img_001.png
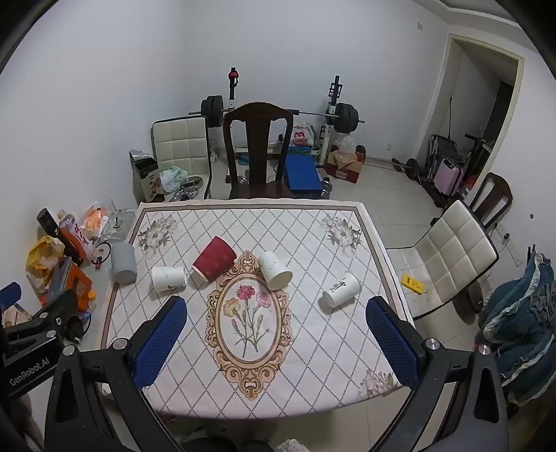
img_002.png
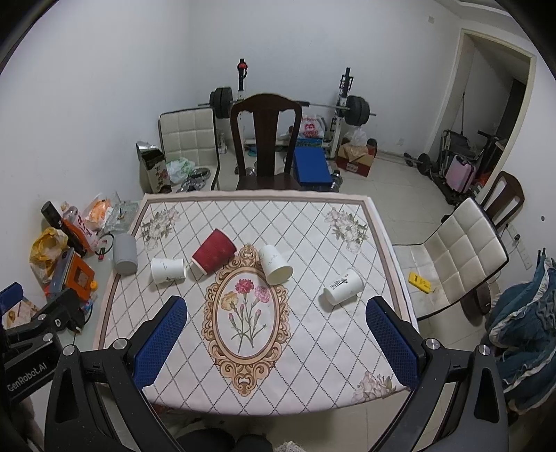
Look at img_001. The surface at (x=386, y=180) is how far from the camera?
Roughly 240.4 cm.
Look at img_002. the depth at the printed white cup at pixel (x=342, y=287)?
Roughly 49.8 cm.
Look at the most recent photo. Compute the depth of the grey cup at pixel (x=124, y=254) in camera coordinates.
Roughly 50.3 cm.
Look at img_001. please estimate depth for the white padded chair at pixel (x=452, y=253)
Roughly 83.3 cm.
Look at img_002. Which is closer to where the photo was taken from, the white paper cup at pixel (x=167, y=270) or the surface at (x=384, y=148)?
The white paper cup at pixel (x=167, y=270).
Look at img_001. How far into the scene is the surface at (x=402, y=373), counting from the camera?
Roughly 6.5 cm.
